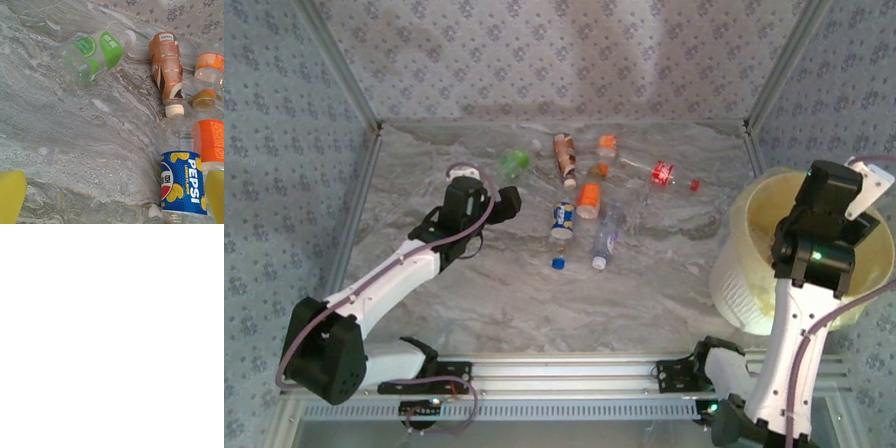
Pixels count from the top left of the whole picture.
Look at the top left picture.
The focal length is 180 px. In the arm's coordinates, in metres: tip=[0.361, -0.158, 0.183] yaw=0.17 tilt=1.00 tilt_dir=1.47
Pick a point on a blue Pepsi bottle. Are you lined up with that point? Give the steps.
Blue Pepsi bottle: at (184, 187)
Going straight down, the gripper lands at: (65, 199)
Offset right in the image ≈ 0.139 m
Offset up in the image ≈ 0.015 m
Image right, in the arm's axes = (cos(yaw), sin(yaw)) = (cos(0.17), sin(0.17)) = (0.986, 0.169)
Image up, in the arm's axes = (-sin(yaw), cos(yaw)) = (-0.169, 0.986)
Move = offset right × image right + offset up × image up = 0.139 × (0.986, 0.169) + 0.015 × (-0.169, 0.986) = (0.135, 0.038) m
Target = tip + move = (0.361, -0.158) + (0.135, 0.038) = (0.496, -0.120) m
Distance to move = √(0.135² + 0.038²) = 0.140 m
Lined up (within 0.02 m)? 0.140 ≥ 0.02, so no
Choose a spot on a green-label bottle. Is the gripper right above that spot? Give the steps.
Green-label bottle: at (94, 51)
Going straight down, the gripper lands at: (65, 199)
Offset right in the image ≈ 0.008 m
Offset up in the image ≈ 0.195 m
Image right, in the arm's axes = (cos(yaw), sin(yaw)) = (cos(0.17), sin(0.17)) = (0.986, 0.169)
Image up, in the arm's axes = (-sin(yaw), cos(yaw)) = (-0.169, 0.986)
Move = offset right × image right + offset up × image up = 0.008 × (0.986, 0.169) + 0.195 × (-0.169, 0.986) = (-0.025, 0.194) m
Target = tip + move = (0.361, -0.158) + (-0.025, 0.194) = (0.336, 0.036) m
Distance to move = √((-0.025)² + 0.194²) = 0.196 m
Lined up (within 0.02 m)? 0.196 ≥ 0.02, so no
